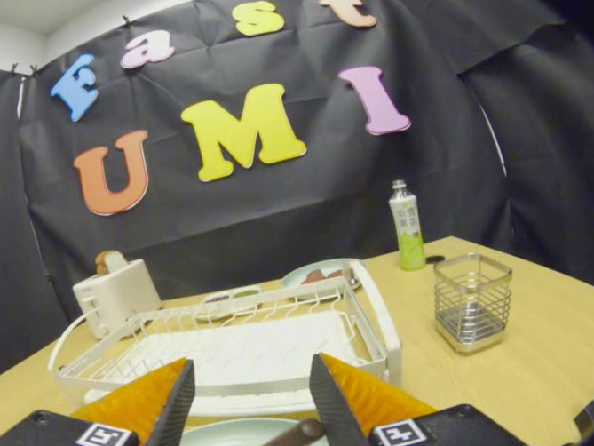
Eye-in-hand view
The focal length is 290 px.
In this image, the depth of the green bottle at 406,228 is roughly 59 centimetres.
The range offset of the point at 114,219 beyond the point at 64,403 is 59 centimetres.
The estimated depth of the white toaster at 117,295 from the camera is 50 centimetres.
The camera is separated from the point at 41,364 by 39 centimetres.
